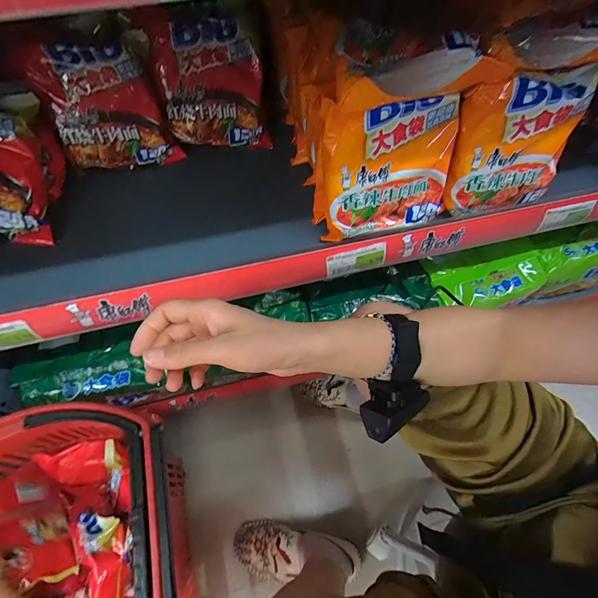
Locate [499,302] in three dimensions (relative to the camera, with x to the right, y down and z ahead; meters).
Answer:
(0.351, 0.005, 0.571)

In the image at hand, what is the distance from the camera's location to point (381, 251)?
0.418m

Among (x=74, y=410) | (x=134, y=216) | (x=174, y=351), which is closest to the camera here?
(x=174, y=351)

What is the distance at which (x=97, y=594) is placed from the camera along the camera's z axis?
41.4 cm

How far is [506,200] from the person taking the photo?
1.322ft

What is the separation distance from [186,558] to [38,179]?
0.633 m

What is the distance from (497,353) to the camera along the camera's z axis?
297 mm

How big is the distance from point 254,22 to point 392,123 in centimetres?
33.6

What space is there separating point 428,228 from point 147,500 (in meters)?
0.483

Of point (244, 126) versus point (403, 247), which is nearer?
point (403, 247)

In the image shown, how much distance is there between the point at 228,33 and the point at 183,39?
54 millimetres

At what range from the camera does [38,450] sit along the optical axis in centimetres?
50.0

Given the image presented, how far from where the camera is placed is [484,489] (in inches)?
15.40

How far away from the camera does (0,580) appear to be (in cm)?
22.6

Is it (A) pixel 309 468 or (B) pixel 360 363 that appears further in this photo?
(A) pixel 309 468

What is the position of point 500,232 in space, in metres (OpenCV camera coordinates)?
(0.277, -0.092, 0.448)

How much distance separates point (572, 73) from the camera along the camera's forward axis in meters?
0.341

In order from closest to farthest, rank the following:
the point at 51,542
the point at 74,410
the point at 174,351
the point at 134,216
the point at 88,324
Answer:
1. the point at 174,351
2. the point at 51,542
3. the point at 88,324
4. the point at 74,410
5. the point at 134,216

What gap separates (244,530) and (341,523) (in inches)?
7.64

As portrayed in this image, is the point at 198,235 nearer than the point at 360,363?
No

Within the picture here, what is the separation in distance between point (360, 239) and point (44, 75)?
0.408m

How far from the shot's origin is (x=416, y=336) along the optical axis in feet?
0.944

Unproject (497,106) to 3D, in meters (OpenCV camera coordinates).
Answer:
(0.204, -0.197, 0.334)
